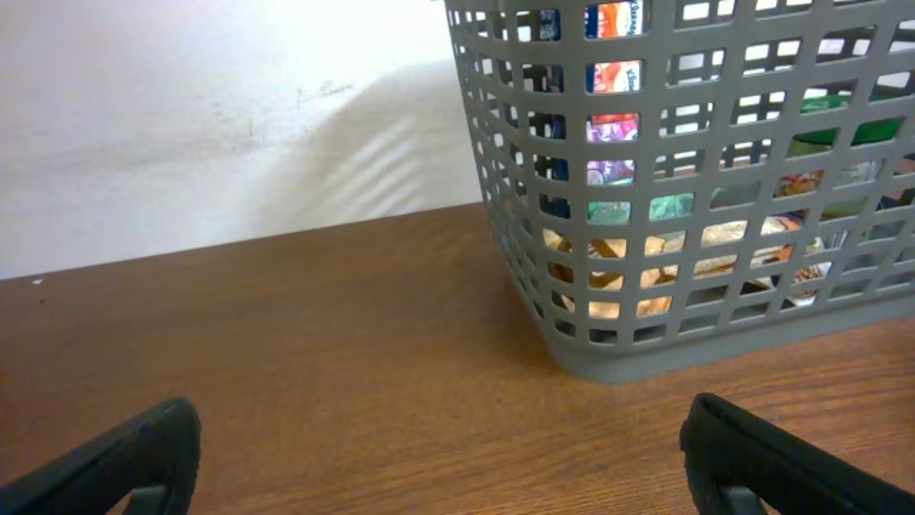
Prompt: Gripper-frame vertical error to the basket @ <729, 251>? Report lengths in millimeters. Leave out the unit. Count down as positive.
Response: 40

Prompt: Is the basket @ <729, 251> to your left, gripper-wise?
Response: no

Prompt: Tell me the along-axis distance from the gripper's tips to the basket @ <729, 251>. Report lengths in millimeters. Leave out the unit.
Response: 168

